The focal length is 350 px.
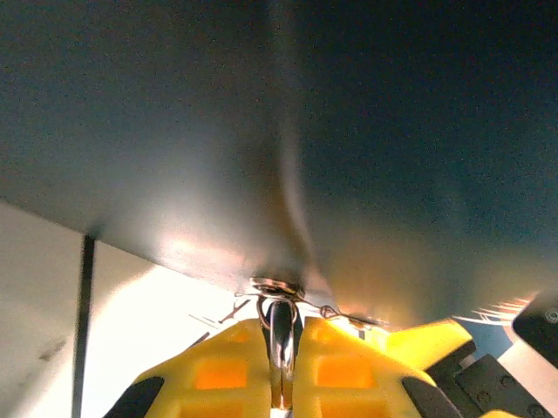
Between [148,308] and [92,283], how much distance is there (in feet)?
0.09

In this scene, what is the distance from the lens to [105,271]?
88 mm

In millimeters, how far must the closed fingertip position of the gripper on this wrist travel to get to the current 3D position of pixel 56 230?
61

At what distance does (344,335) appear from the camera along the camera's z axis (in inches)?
3.18

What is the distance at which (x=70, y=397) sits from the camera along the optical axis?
8.3 centimetres

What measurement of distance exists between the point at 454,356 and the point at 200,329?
0.465 ft

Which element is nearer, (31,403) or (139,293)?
(31,403)

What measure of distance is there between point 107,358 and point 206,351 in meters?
0.04

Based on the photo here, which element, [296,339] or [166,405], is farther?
[296,339]

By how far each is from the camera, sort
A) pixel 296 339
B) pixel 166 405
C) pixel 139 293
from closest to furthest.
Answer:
pixel 166 405 < pixel 296 339 < pixel 139 293

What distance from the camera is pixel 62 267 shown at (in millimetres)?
75

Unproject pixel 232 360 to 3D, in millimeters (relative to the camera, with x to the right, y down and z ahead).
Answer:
(-9, 31, 71)

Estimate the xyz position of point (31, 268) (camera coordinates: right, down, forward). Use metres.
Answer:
(-0.049, 0.012, 0.068)

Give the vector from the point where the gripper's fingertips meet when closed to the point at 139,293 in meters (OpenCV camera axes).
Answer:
(-0.043, -0.010, 0.009)

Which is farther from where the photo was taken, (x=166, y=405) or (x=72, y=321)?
(x=72, y=321)

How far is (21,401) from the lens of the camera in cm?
7.1

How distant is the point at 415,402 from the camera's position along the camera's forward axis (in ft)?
0.18

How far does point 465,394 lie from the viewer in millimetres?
188

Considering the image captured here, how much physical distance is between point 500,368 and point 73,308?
214 millimetres

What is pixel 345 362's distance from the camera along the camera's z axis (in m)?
0.07

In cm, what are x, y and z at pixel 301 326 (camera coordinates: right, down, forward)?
(0.6, 2.8, 8.3)

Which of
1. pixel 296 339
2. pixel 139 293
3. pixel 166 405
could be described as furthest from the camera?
pixel 139 293

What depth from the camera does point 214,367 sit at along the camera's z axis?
0.07 m

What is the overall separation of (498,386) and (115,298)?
200mm
